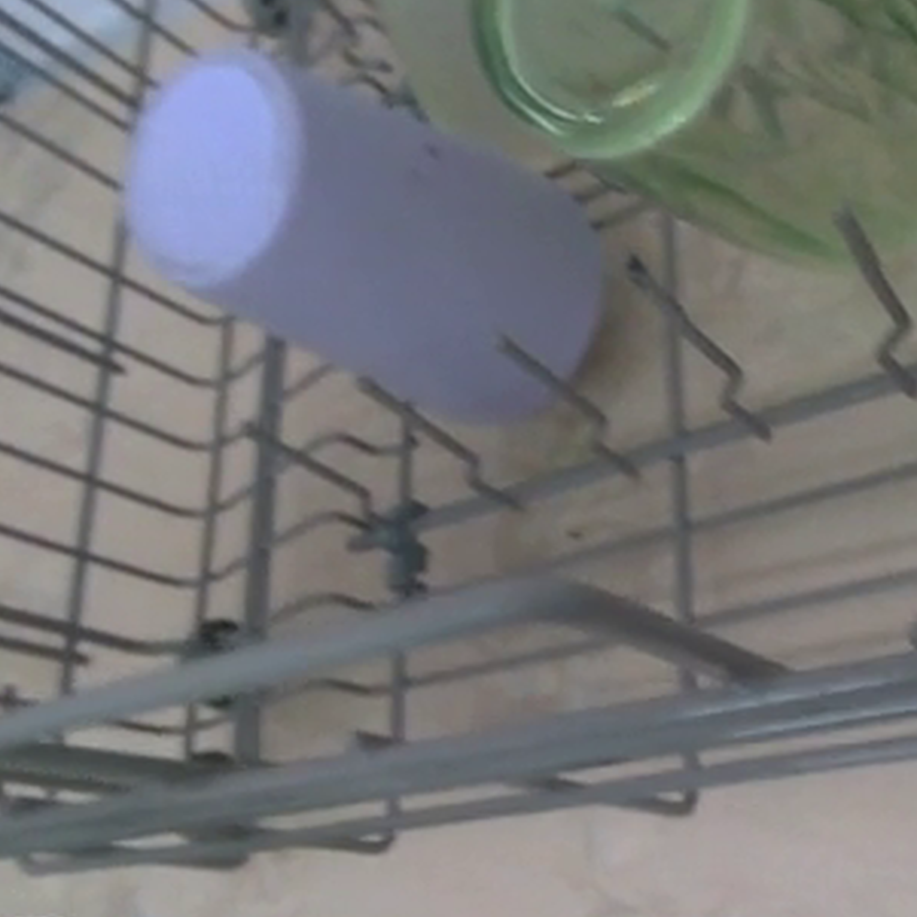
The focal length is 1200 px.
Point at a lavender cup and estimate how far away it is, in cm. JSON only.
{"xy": [364, 233], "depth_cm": 30.2}
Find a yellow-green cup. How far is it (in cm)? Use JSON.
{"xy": [699, 16], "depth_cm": 22.1}
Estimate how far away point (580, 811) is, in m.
0.381
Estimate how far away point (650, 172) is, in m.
0.247
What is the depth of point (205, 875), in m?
0.467
